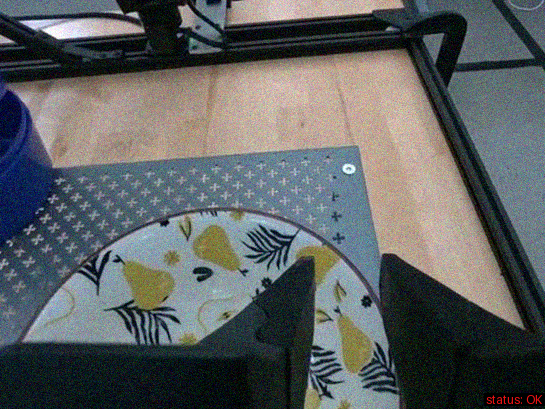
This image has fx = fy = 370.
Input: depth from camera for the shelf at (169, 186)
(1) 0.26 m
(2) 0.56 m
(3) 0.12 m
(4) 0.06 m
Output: 1
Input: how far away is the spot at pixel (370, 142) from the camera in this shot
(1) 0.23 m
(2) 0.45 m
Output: 2
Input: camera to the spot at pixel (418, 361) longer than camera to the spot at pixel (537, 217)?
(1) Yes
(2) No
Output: 2
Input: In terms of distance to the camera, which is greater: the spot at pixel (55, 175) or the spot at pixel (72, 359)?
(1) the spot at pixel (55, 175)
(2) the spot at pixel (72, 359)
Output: 1
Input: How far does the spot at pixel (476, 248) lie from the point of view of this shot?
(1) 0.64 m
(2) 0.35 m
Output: 2
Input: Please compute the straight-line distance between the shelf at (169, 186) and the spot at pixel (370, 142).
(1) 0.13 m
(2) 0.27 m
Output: 2
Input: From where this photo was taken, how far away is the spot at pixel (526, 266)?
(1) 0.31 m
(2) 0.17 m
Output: 1
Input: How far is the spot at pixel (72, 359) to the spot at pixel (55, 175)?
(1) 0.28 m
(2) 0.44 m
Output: 1
